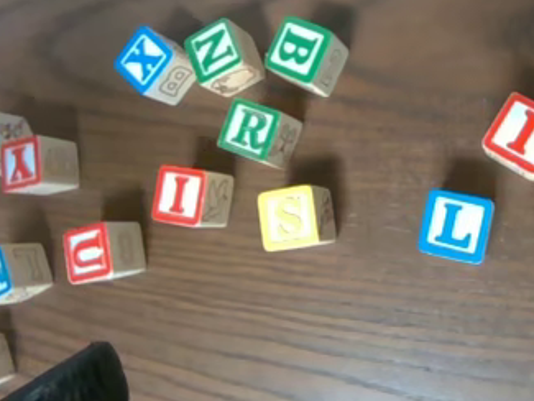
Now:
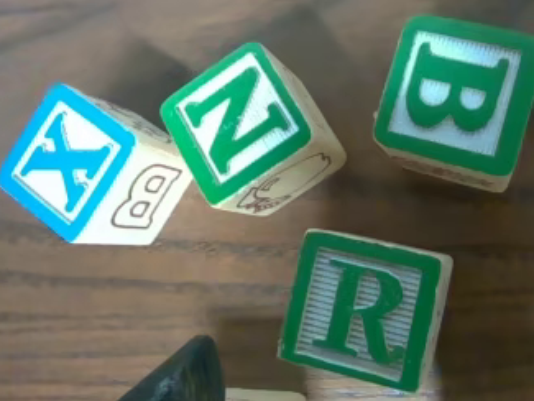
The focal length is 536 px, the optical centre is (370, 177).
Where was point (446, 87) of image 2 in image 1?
[294, 46]
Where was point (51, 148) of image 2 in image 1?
[137, 53]
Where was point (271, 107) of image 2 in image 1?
[228, 46]
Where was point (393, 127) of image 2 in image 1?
[272, 59]
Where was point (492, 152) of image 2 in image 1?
[306, 72]
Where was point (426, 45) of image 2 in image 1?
[289, 28]
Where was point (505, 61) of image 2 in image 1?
[317, 38]
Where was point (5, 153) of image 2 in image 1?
[117, 53]
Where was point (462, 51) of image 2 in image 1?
[302, 32]
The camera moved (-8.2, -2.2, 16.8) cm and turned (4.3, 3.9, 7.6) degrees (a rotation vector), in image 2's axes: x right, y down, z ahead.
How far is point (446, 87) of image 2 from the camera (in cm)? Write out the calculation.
Same point in image 1: (294, 46)
Lens distortion: small
Corrected for the turn = (294, 46) rotated by (-4.3, -3.9, -7.6) degrees = (244, 100)
Parallax in x = 244 - 446 = -202 px
Pixels from centre = 244 - 370 = -126 px
Depth = (focal length · move right - pixels from centre · move ahead) / parallax = (536 · (-8.2) - (-126) · 16.8) / (-202) = (-4395.2 - (-2116.8)) / (-202) = -2278.4 / (-202) = 11.3 cm
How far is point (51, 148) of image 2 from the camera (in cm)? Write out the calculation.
Same point in image 1: (137, 53)
Lens distortion: small
Corrected for the turn = (137, 53) rotated by (-4.3, -3.9, -7.6) degrees = (83, 126)
Parallax in x = 83 - 51 = 32 px
Pixels from centre = 83 - 370 = -287 px
Depth = (focal length · move right - pixels from centre · move ahead) / parallax = (536 · (-8.2) - (-287) · 16.8) / 32 = (-4395.2 - (-4821.6)) / 32 = 426.4 / 32 = 13.3 cm
